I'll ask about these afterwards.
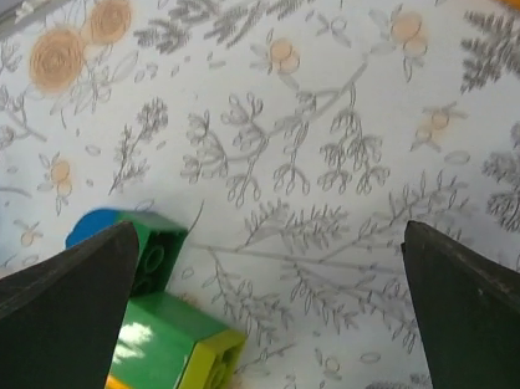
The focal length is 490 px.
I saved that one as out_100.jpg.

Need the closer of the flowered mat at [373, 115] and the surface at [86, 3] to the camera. the flowered mat at [373, 115]
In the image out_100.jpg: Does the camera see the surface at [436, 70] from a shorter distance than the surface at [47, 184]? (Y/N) Y
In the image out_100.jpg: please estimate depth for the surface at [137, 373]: 20.7 cm
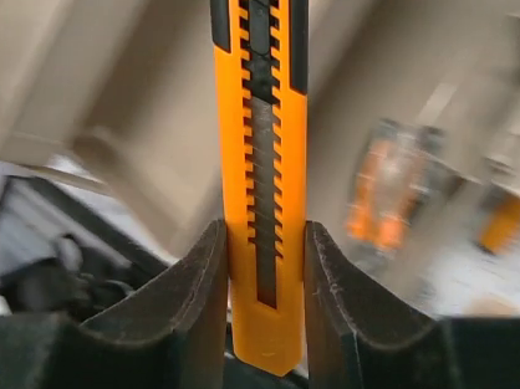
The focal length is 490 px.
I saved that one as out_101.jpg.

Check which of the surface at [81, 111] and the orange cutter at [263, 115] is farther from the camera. the surface at [81, 111]
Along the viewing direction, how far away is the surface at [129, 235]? 58.1 cm
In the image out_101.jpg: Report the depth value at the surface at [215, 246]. 12.1 cm
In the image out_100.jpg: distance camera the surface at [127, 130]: 25.8 cm
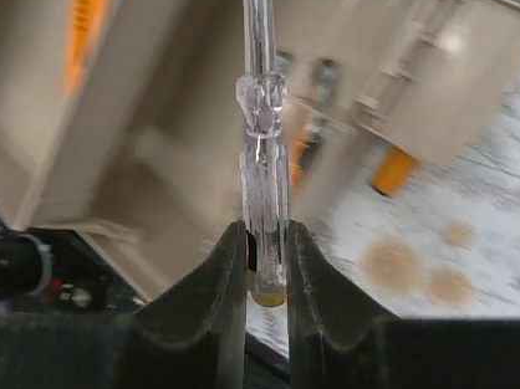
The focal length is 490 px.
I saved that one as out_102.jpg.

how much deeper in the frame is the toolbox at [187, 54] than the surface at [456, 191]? 9.0 cm
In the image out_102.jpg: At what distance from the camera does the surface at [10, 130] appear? 33.5 cm
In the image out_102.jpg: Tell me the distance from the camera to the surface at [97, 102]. 26.3 cm
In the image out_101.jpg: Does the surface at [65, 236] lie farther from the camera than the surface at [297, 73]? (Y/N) Y
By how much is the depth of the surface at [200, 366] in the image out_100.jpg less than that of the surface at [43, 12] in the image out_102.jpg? 11.3 cm
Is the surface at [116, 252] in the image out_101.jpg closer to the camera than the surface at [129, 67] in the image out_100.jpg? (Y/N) N
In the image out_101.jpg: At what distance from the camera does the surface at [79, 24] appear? 27.2 cm
